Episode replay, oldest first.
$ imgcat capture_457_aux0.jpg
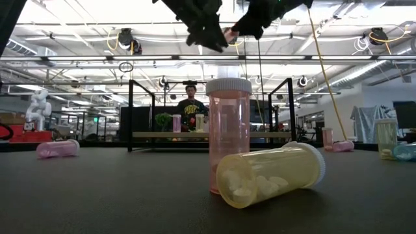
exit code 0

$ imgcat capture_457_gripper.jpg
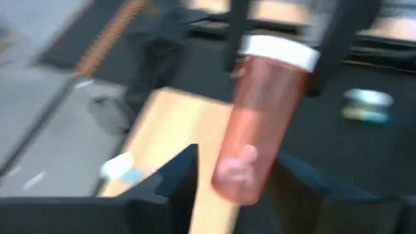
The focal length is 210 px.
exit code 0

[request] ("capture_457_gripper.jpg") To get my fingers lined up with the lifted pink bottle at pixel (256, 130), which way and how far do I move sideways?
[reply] The lateral move that lines the hand up with the lifted pink bottle at pixel (256, 130) is 0.7 centimetres to the right.
